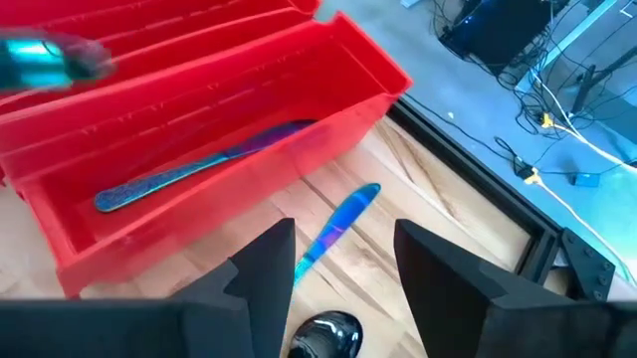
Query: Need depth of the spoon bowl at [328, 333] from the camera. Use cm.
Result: 25.9
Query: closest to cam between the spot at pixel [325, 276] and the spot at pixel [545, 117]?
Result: spot at pixel [325, 276]
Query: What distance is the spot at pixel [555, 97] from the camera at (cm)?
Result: 220.1
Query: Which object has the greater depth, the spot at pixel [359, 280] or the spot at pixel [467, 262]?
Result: spot at pixel [359, 280]
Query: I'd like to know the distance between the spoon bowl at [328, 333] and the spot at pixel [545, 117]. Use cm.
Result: 239.2
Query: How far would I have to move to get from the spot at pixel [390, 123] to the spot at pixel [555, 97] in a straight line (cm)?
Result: 243.0
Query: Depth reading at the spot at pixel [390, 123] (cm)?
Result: 39.7
